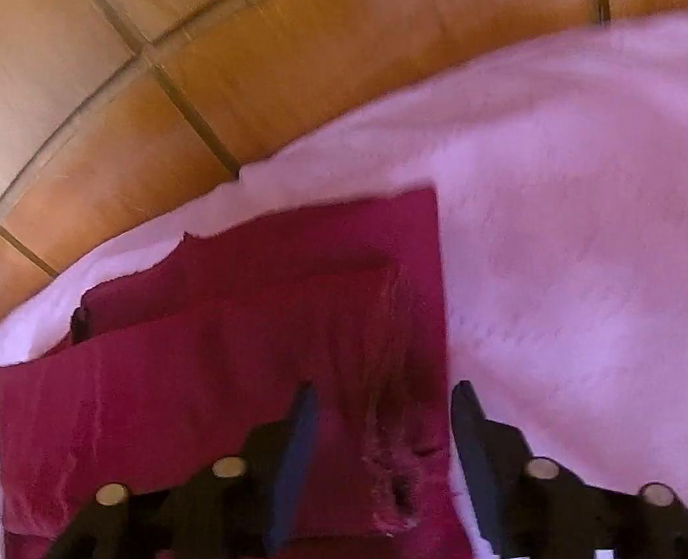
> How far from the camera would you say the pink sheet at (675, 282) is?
~12.8 cm.
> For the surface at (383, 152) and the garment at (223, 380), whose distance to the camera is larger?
The surface at (383, 152).
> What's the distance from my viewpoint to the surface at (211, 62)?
~30.9 cm.
